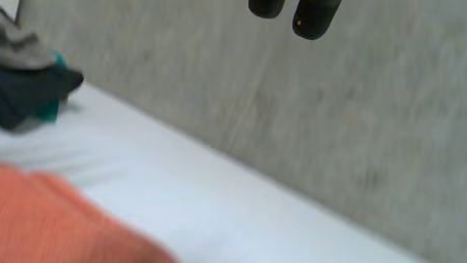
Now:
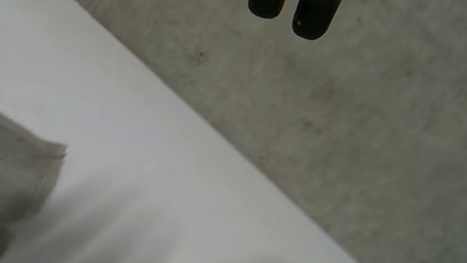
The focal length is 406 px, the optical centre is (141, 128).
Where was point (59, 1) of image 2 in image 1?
[196, 155]
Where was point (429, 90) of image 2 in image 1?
out of view
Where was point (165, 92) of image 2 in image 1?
[348, 231]
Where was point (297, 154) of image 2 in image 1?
out of view
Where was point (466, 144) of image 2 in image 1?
out of view
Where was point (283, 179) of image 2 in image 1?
out of view
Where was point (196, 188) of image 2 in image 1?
out of view
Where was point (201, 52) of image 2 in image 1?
[375, 174]
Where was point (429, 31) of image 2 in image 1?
out of view
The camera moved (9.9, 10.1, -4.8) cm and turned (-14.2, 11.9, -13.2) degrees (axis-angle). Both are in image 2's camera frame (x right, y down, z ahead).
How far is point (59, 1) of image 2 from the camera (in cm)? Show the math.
Match in image 1: (196, 155)
Lens distortion: small
With the camera's turn undone = (196, 155) rotated by (14.2, -11.9, 13.2) degrees = (116, 56)
Disparity in x = 116 − 59 = 57 px
Pixels from centre = 116 − 141 = -25 px
Depth = (focal length × move right − pixels from centre × move ahead) ÷ disparity = (406 × 9.9 − (-25) × (-4.8)) ÷ 57 = (4019.4 − 120) ÷ 57 = 3899.4 ÷ 57 = 68.4 cm
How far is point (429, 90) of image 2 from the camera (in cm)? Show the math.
Match in image 1: out of view, so can't triangulate
Depth by eye ≈ 54.7 cm
